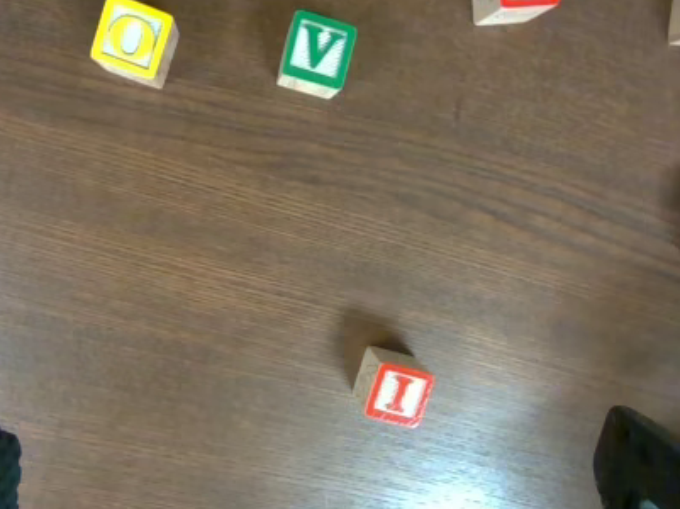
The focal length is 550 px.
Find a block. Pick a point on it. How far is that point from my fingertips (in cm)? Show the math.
Where the fingertips would meet: pixel (284, 452), depth: about 9.5 cm
Block: pixel (138, 36), depth: about 24.8 cm
Forward = object depth - fingertip depth = 24.8 - 9.5 = 15.3 cm
Right of the fingertips: about -6.8 cm
Down from the fingertips: about -13.4 cm
Distance = sqrt(forward^2 + right^2 + down^2) = sqrt(15.3^2 + (-6.8)^2 + (-13.4)^2) = 21.4 cm
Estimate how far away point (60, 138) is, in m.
0.280
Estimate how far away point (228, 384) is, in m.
0.305
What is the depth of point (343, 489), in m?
0.320
